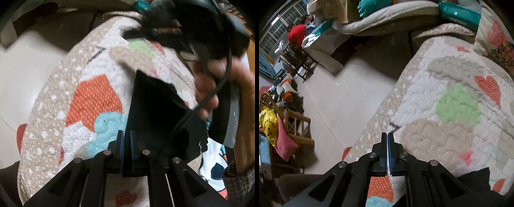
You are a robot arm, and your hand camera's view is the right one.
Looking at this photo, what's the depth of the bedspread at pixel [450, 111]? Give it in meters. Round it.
0.14 meters.

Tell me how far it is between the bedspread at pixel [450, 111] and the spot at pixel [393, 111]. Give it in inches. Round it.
4 inches.

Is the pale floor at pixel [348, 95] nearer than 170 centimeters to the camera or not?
Yes.

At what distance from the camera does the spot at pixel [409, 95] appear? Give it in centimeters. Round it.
19 centimeters.

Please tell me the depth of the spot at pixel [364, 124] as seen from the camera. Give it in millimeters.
584 millimeters.

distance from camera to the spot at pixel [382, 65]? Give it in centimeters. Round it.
70 centimeters.

